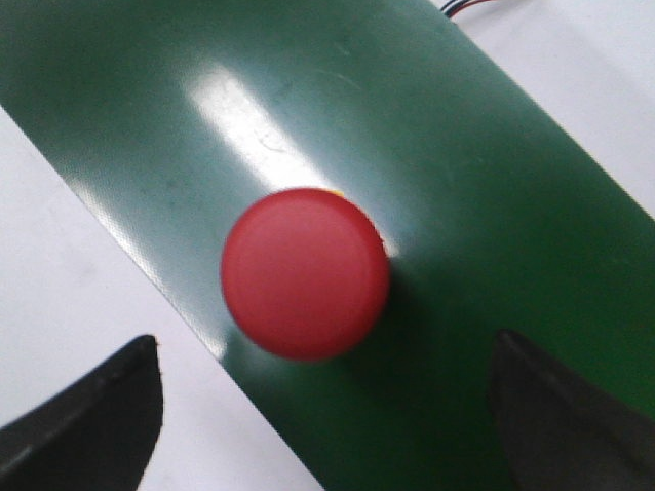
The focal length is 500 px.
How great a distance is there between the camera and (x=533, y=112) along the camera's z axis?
0.608 feet

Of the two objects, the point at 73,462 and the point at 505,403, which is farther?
the point at 505,403

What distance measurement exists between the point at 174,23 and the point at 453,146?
0.118 m

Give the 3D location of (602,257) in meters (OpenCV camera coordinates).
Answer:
(0.097, 0.004, 0.180)

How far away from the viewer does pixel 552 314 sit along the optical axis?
0.180m

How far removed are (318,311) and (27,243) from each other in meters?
0.217

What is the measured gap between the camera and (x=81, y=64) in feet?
0.646

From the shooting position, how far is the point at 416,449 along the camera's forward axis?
180mm

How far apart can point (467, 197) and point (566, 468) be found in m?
0.113

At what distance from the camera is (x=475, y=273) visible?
0.183m

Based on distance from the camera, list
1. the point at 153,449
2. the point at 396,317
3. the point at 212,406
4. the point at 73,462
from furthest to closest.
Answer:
the point at 212,406 → the point at 396,317 → the point at 153,449 → the point at 73,462

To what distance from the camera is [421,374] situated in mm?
182

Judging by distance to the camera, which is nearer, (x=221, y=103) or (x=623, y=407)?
(x=623, y=407)

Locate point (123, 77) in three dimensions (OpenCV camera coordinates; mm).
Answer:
(-79, -65, 195)

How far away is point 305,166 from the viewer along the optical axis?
0.189 meters

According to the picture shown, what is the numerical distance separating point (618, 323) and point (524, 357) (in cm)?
10.1

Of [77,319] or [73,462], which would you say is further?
[77,319]

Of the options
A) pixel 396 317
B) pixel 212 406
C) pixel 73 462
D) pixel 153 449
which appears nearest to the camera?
pixel 73 462

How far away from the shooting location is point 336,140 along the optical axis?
0.621ft

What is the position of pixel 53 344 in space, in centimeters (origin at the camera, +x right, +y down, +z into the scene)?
(-13.9, 5.0, 26.0)

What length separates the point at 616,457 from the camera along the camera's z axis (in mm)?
72

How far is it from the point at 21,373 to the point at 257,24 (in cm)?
20.8

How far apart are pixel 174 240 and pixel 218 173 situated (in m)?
0.030
